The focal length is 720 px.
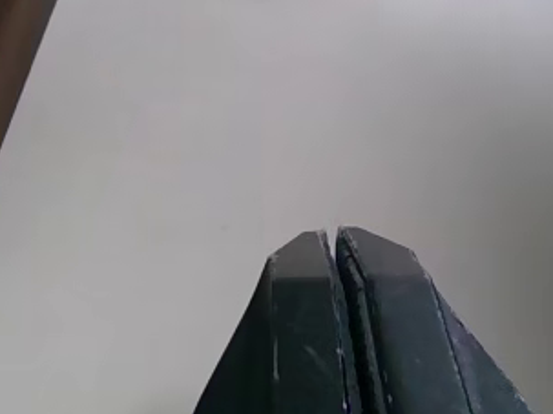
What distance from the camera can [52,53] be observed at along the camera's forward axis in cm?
21.1

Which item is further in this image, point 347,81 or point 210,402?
point 347,81

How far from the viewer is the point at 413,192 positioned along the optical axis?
17.8 cm

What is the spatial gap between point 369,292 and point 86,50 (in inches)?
6.42

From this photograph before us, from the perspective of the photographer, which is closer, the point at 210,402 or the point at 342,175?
the point at 210,402

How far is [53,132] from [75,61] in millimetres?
32

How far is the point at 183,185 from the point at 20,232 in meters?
0.04

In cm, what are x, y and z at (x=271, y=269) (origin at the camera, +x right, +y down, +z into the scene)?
(-0.1, 0.7, 8.4)

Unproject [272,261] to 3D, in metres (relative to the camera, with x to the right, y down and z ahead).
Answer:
(0.000, 0.007, 0.087)

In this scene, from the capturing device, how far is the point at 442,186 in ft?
0.59

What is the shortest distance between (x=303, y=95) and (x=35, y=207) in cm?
7.9

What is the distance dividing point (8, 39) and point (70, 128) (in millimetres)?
27

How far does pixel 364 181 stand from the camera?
0.18 metres

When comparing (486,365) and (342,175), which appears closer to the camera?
(486,365)

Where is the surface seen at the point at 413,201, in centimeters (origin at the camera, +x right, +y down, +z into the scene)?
(3.3, -0.1, 17.6)

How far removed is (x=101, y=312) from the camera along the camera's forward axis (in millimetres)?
148

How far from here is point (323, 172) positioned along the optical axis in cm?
18.1

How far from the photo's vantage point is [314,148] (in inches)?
7.36

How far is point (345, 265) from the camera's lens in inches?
3.25

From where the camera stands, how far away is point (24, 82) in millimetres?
193

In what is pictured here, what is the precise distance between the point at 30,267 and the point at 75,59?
79 mm
